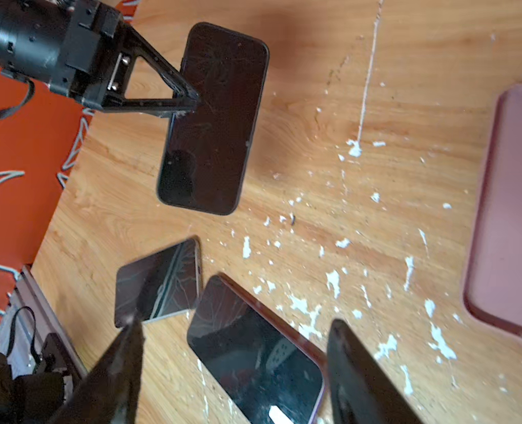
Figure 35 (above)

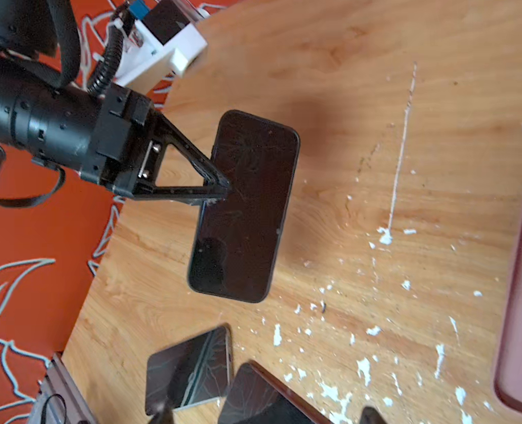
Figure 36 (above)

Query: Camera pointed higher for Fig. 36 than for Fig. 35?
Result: yes
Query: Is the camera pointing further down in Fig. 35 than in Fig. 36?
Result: yes
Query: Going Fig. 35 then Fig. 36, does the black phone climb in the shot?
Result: no
